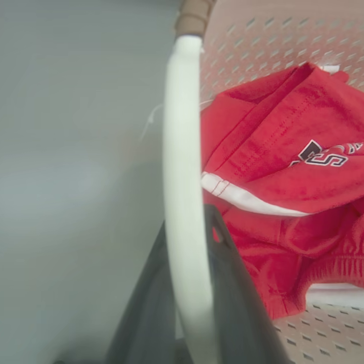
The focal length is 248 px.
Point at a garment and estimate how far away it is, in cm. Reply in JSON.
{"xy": [304, 176], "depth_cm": 19.0}
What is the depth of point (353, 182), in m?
0.189
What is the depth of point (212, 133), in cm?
21.7
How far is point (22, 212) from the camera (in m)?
0.210
